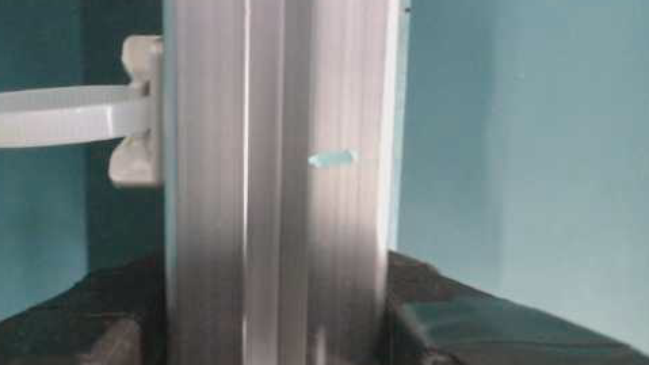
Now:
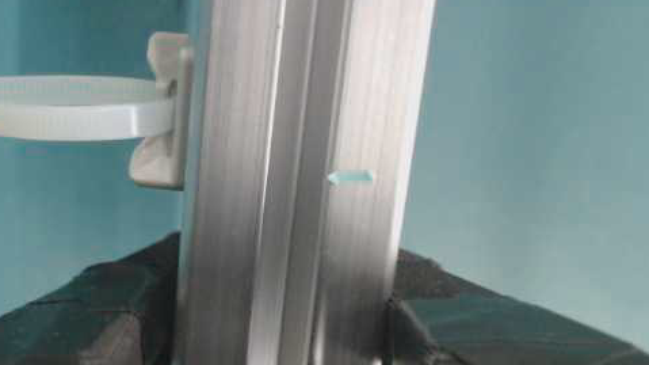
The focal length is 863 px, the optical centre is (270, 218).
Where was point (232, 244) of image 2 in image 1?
moved
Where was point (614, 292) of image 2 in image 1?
out of view
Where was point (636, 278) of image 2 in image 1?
out of view
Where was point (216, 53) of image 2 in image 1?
moved
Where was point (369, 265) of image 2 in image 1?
moved
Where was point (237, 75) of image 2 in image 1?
moved
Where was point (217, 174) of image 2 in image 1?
moved
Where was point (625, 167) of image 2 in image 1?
out of view
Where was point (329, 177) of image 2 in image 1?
moved
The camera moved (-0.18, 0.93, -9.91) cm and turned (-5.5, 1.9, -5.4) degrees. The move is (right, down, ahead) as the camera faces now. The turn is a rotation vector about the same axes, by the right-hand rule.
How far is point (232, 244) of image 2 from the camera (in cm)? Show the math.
In image 1: it moved, so can't triangulate
Depth ≈ 11.2 cm
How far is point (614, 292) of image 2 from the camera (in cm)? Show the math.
In image 1: out of view, so can't triangulate
Depth ≈ 27.3 cm
